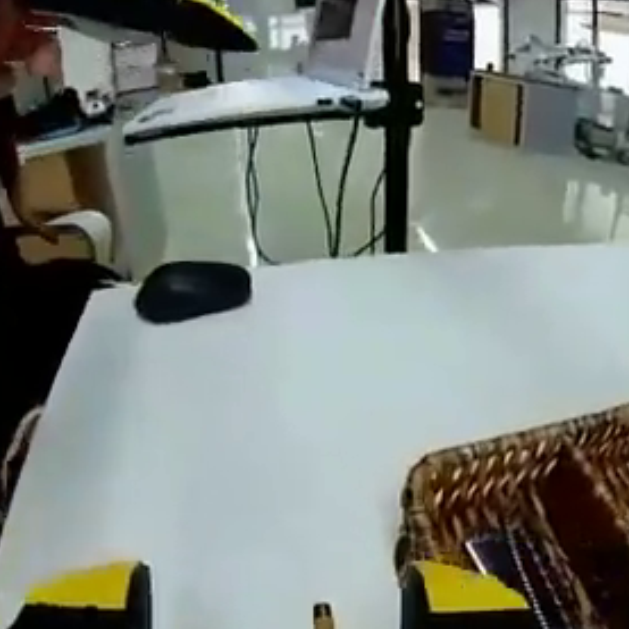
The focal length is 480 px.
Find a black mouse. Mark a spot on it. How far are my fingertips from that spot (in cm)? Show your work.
Where the fingertips would meet: at (309, 549), depth ≈ 12.8 cm
Black mouse: at (185, 289), depth ≈ 38.9 cm
Ahead = object depth - fingertip depth = 38.9 - 12.8 = 26.1 cm
Right of the fingertips ≈ -8.1 cm
Down from the fingertips ≈ -10.9 cm
Distance = √(ahead² + right² + down²) = √(26.1² + (-8.1)² + (-10.9)²) = 29.4 cm
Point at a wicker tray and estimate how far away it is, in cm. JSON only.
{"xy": [593, 496], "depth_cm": 16.9}
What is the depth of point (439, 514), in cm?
21.2
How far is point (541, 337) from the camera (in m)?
0.334
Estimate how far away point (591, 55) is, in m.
3.531
